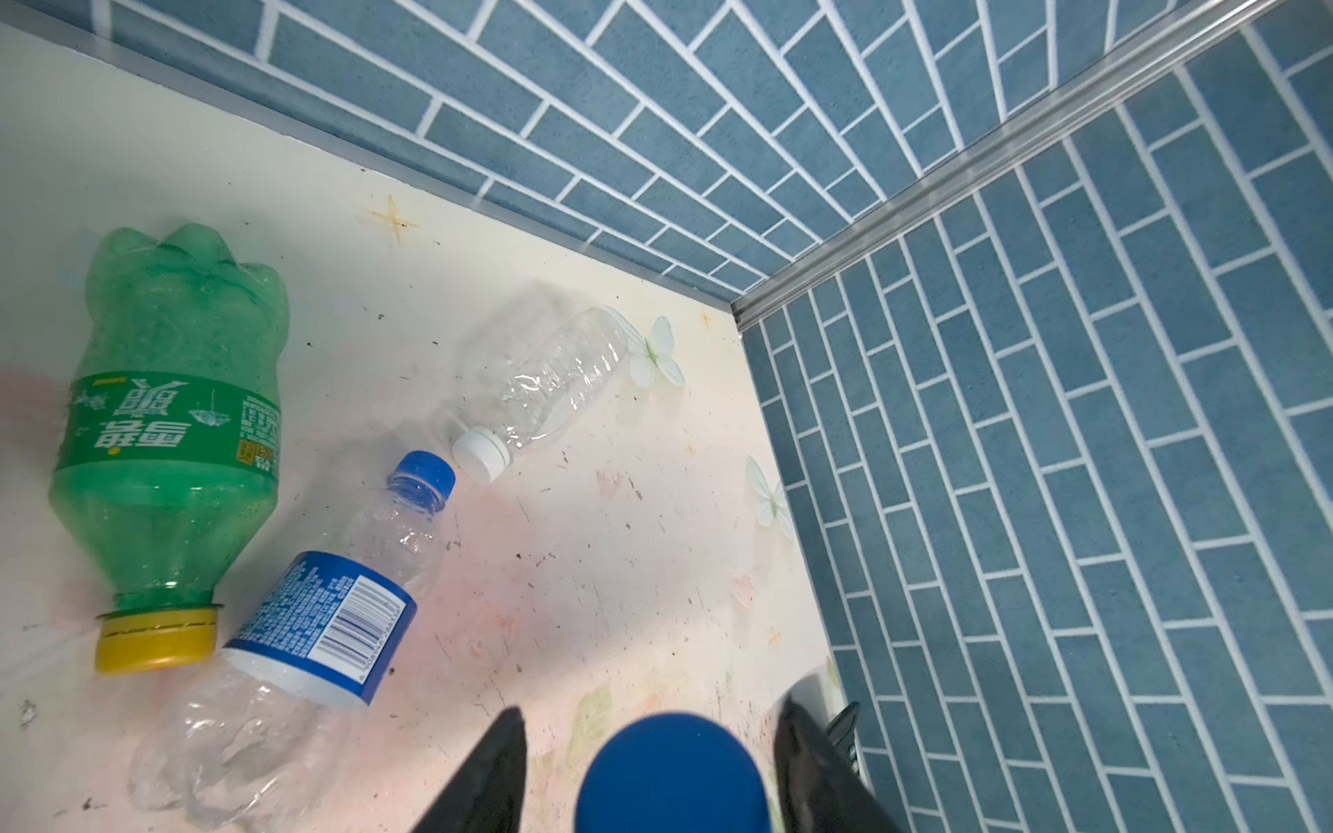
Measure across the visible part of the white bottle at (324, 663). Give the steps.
Real span ≈ 5.6 cm
Endpoints: (260, 607), (369, 702)
Apparent span = √((369 - 260)² + (702 - 607)²) = 145 px
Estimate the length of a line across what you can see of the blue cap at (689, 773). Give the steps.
Real span ≈ 3.6 cm
Endpoints: (587, 773), (759, 773)
Apparent span = 759 - 587 = 172 px
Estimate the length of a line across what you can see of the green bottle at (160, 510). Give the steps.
Real span ≈ 16.0 cm
Endpoints: (133, 671), (210, 228)
Apparent span = √((210 - 133)² + (671 - 228)²) = 450 px
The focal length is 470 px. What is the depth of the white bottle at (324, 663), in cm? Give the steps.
Distance from the camera = focal length · real span / apparent span = 470 · 5.6 / 145 = 18.2 cm
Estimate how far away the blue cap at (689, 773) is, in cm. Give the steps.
Distance from the camera = focal length · real span / apparent span = 470 · 3.6 / 172 = 9.8 cm
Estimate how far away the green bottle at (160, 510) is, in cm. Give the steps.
Distance from the camera = focal length · real span / apparent span = 470 · 16.0 / 450 = 16.7 cm
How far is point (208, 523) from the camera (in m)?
0.175
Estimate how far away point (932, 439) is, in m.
0.569
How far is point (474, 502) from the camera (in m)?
0.307
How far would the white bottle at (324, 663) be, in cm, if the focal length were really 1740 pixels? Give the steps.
Distance from the camera = focal length · real span / apparent span = 1740 · 5.6 / 145 = 67.2 cm
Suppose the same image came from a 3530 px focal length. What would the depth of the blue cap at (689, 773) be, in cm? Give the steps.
Distance from the camera = focal length · real span / apparent span = 3530 · 3.6 / 172 = 73.9 cm
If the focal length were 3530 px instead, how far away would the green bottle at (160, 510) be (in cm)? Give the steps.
Distance from the camera = focal length · real span / apparent span = 3530 · 16.0 / 450 = 125.5 cm
